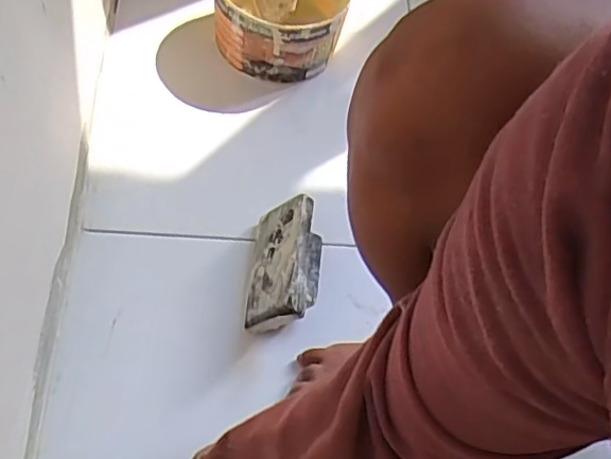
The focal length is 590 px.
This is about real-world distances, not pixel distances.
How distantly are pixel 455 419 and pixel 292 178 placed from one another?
507 mm

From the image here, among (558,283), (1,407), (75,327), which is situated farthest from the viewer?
(75,327)

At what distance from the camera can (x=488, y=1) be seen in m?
0.250

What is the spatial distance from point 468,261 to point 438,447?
112 millimetres

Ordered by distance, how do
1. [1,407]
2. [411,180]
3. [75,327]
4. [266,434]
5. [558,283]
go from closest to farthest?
1. [558,283]
2. [411,180]
3. [266,434]
4. [1,407]
5. [75,327]

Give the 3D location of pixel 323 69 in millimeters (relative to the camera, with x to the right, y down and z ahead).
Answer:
(22, -206, 782)

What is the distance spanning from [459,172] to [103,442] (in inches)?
17.10

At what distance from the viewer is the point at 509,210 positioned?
0.183 metres

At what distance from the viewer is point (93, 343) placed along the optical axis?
0.572 meters

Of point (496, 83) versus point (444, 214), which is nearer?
point (496, 83)

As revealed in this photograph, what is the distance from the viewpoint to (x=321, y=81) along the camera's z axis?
0.770 metres

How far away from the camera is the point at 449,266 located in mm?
223

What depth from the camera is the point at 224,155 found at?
28.08 inches

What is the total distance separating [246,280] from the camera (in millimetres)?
623

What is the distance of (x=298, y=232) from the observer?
59.2 cm

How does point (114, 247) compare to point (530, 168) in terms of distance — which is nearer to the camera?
point (530, 168)

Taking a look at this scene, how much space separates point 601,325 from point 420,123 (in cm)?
12.0

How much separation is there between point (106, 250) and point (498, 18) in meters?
0.486

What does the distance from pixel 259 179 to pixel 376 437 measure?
46.3 centimetres

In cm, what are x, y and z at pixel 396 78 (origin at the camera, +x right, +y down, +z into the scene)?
(3.8, -6.3, 25.4)

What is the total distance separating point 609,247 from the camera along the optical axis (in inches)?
5.89

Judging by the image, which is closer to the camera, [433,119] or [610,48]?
[610,48]

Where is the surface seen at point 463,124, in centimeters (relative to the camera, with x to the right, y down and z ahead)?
(6.3, -4.2, 24.4)
